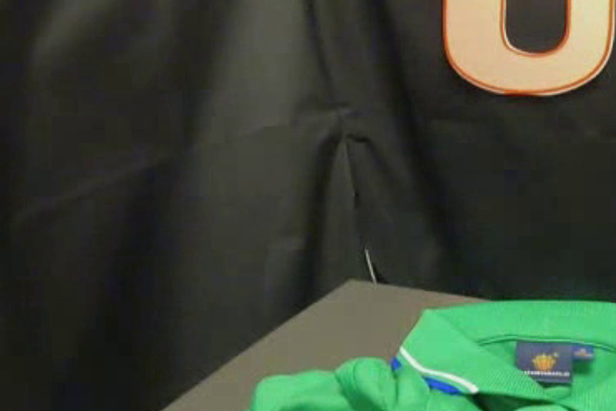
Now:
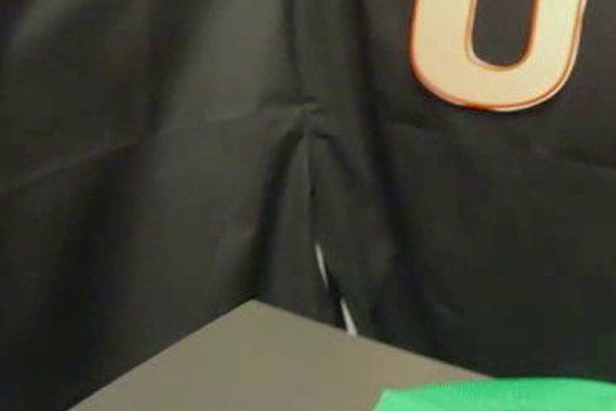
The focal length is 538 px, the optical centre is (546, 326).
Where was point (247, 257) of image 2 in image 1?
[297, 269]
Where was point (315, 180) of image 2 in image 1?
[357, 185]
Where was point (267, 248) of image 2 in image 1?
[316, 259]
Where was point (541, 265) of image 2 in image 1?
[604, 245]
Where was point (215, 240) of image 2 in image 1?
[263, 253]
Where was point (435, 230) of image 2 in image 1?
[489, 222]
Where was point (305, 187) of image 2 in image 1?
[348, 192]
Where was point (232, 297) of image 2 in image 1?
[285, 309]
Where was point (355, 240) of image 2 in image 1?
[402, 242]
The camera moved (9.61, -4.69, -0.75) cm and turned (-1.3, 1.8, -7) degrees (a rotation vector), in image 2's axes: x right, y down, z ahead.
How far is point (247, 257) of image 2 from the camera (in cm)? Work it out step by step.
In image 1: (297, 269)
Lens distortion: too large to triangulate
Depth by eye: about 85.5 cm
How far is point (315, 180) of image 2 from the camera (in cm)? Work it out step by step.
In image 1: (357, 185)
Lens distortion: too large to triangulate
Depth by eye: about 89.8 cm
